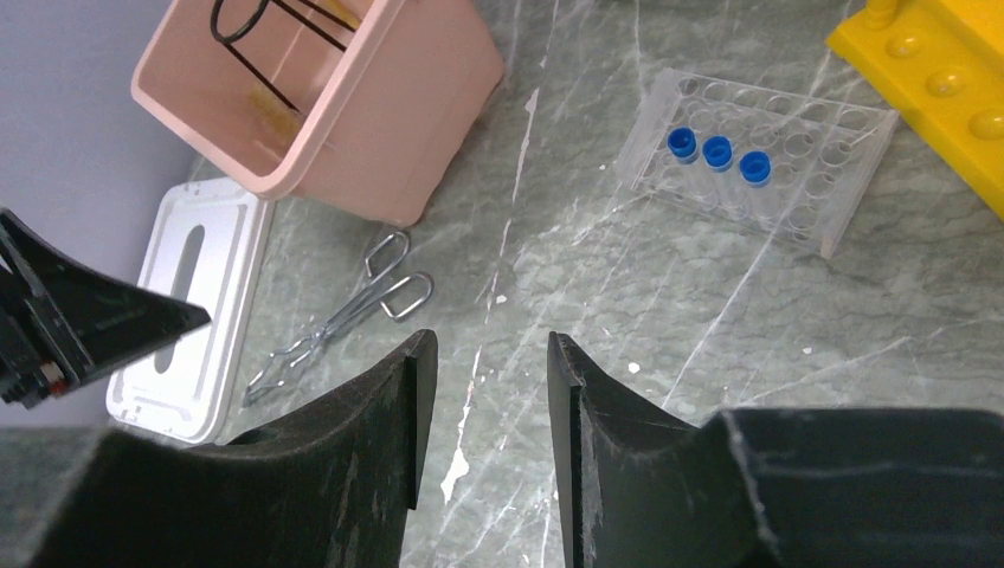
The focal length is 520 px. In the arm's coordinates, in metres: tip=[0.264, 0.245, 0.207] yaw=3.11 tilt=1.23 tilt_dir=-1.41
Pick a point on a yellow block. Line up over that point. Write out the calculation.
Yellow block: pixel (925, 53)
Going straight down, the gripper lands at: (659, 400)
Offset right in the picture ≈ 0.165 m
Offset up in the picture ≈ 0.175 m
Picture right, in the arm's axes = (cos(yaw), sin(yaw)) = (cos(3.11), sin(3.11)) = (-1.000, 0.032)
Picture up, in the arm's axes = (-sin(yaw), cos(yaw)) = (-0.032, -1.000)
Move = offset right × picture right + offset up × picture up = 0.165 × (-1.000, 0.032) + 0.175 × (-0.032, -1.000) = (-0.171, -0.170) m
Target = tip + move = (0.264, 0.245) + (-0.171, -0.170) = (0.093, 0.075) m
Length of the move = √((-0.171)² + (-0.170)²) = 0.241 m
Already lined up (within 0.02 m)? 0.241 ≥ 0.02, so no
